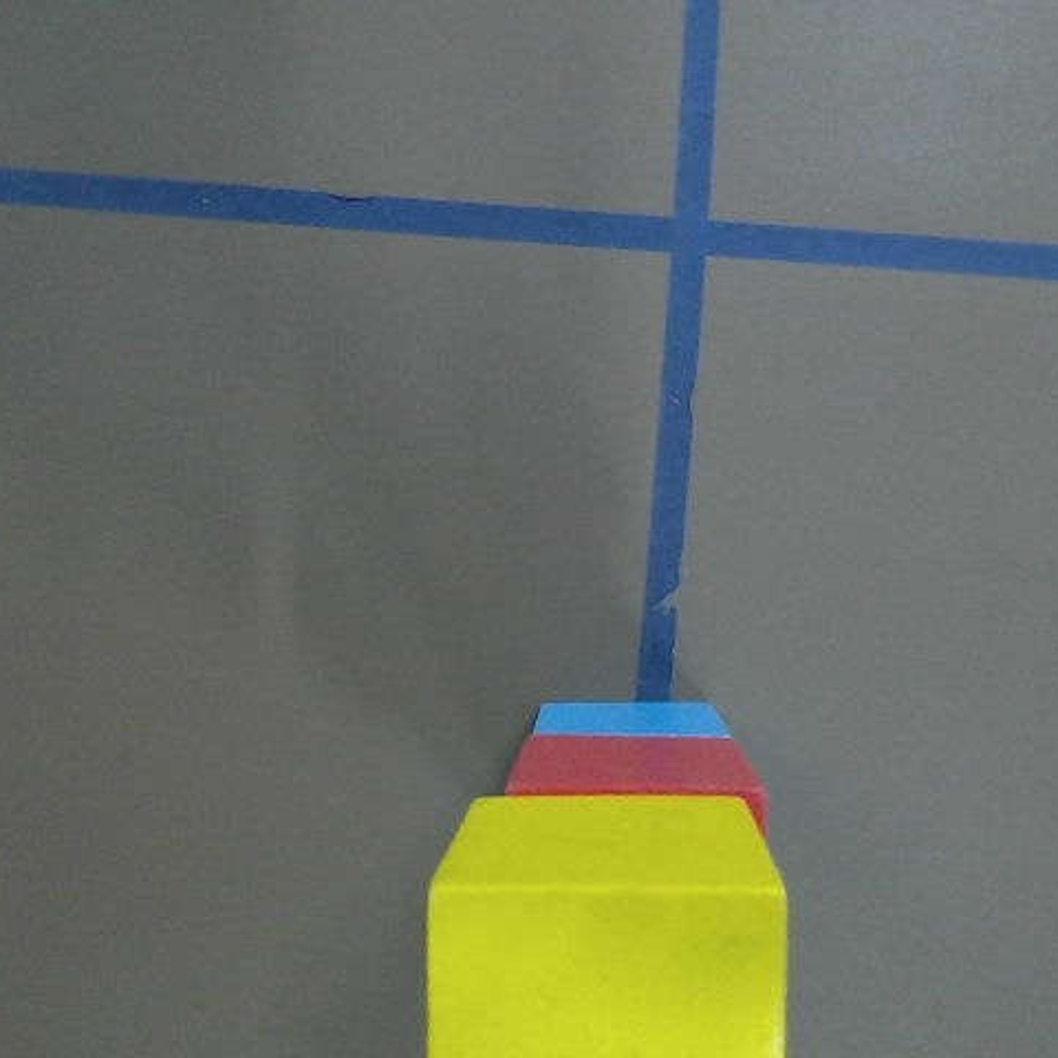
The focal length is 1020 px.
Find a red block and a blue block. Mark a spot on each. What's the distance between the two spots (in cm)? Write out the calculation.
Red block: pixel (545, 776), depth ≈ 20.2 cm
Blue block: pixel (682, 715), depth ≈ 27.0 cm
Gap in the image plane ≈ 3.2 cm
Depth gap = 27.0 − 20.2 = 6.8 cm
Distance = √(gap in the image plane² + depth gap²) = √(3.2² + 6.8²) = 7.5 cm
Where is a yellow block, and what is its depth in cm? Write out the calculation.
Location: (607, 926)
Opposite edges: (428, 926), (785, 926)
Size in the image = 785 − 428 = 357 px
True size ≈ 5.2 cm
Distance from the camera = focal length × true size / size in the image = 1020 × 5.2 / 357 = 14.9 cm
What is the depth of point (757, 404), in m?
0.291
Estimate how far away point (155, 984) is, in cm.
28.9
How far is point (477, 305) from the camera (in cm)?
28.8
